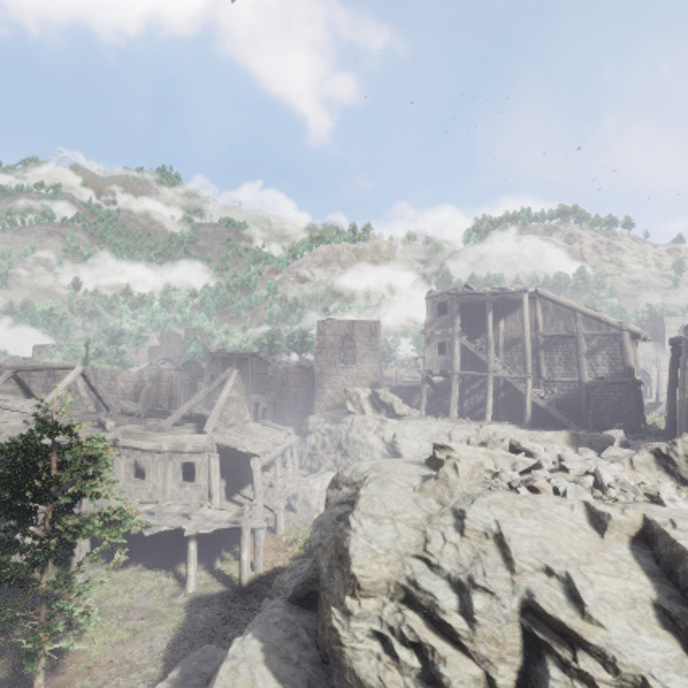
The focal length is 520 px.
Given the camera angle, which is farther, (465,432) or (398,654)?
(465,432)

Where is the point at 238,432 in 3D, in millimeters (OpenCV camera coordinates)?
(-5720, 4666, 27436)

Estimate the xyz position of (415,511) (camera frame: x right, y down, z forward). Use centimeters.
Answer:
(132, 320, 1041)

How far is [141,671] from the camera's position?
1541 cm

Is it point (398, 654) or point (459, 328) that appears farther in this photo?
point (459, 328)

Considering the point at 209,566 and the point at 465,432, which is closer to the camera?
the point at 209,566

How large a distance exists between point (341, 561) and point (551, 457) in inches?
236

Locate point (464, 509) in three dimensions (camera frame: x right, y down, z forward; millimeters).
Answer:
(2153, 3028, 10029)

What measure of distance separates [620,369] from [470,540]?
27.0m

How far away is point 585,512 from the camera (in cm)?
992

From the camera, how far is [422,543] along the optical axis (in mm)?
9816

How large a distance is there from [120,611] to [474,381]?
2617 centimetres

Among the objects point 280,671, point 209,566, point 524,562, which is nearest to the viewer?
point 524,562

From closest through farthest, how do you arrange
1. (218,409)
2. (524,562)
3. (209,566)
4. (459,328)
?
(524,562), (209,566), (218,409), (459,328)

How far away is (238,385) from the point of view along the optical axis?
28454 mm

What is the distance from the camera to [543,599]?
27.7 ft

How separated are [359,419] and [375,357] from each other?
15216 mm

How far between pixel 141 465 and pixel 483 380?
2301 cm

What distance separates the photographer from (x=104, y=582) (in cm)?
1427

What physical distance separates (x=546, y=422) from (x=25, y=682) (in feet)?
97.9

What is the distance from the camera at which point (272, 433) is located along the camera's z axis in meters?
29.8

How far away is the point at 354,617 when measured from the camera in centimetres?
932

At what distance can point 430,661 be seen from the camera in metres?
8.73
